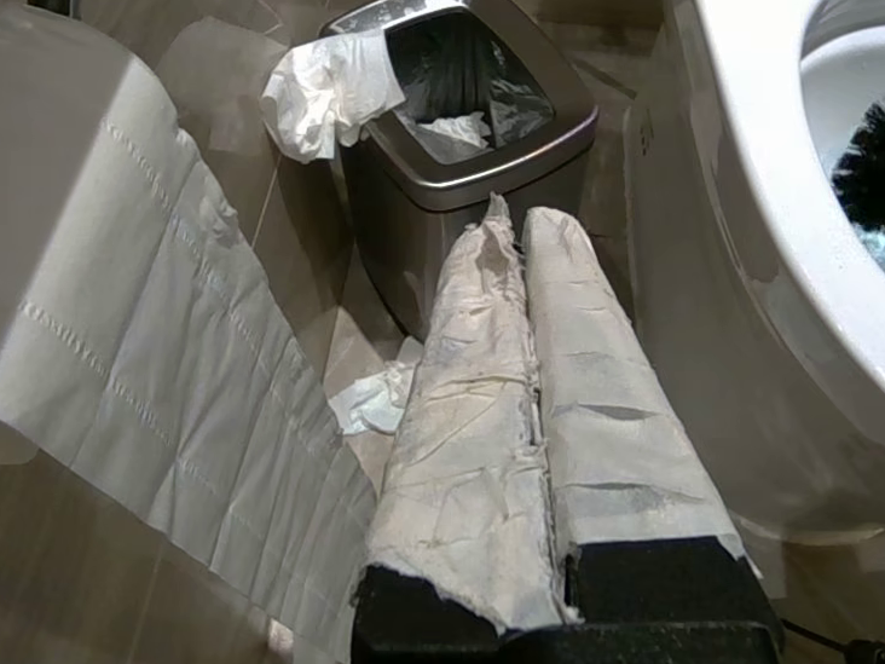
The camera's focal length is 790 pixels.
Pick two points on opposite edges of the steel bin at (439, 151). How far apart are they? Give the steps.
True span ~ 22.2 cm
Edges: (347, 188), (590, 91)
Span in the image = sqrt((590 - 347)**2 + (188 - 91)**2) = 262 px
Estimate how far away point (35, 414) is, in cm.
17.5
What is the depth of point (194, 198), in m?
0.252
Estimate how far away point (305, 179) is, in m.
0.713
